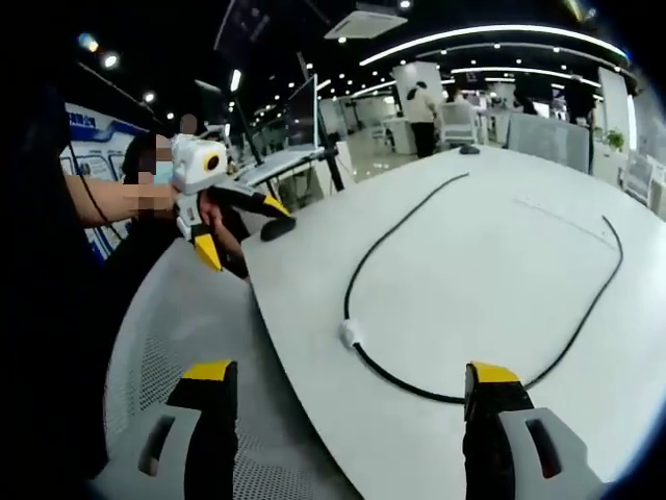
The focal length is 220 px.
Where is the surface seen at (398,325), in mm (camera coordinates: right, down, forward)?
(65, 78, 247)

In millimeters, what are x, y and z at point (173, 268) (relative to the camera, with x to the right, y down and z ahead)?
(-261, 13, 264)

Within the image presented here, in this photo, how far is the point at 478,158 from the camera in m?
0.690

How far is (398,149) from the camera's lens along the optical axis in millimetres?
3917

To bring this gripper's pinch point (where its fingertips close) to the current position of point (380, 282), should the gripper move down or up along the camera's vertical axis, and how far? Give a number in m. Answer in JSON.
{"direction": "up", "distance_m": 0.028}

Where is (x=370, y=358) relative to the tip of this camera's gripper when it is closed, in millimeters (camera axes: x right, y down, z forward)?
(25, 43, 90)

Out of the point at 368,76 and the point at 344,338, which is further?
the point at 368,76

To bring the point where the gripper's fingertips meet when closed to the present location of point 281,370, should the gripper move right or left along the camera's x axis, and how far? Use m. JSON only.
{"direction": "left", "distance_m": 0.083}

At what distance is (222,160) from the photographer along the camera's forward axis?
0.252 metres

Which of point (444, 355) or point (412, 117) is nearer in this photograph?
point (444, 355)

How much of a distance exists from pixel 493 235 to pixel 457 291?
6.13 inches

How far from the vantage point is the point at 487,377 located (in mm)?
73

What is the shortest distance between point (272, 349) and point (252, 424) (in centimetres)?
12.2

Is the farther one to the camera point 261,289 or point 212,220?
point 261,289

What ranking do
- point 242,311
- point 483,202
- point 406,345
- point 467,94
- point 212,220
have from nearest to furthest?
point 406,345 < point 212,220 < point 242,311 < point 483,202 < point 467,94

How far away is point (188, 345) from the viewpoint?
8.11 inches

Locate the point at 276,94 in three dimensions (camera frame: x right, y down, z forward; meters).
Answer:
(-1.546, -3.812, 3.859)

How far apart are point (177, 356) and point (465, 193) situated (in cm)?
64.0

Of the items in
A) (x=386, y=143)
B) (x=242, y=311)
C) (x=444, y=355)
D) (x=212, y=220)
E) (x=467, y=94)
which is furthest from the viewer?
(x=386, y=143)

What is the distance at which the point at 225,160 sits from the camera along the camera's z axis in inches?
10.17

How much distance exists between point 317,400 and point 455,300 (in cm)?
20.0

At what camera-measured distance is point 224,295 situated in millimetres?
334

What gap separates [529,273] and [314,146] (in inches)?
23.32

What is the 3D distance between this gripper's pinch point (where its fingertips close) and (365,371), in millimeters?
104

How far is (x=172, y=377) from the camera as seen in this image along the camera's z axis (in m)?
0.153

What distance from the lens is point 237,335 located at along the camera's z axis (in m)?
0.286

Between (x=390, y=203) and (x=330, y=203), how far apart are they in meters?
0.183
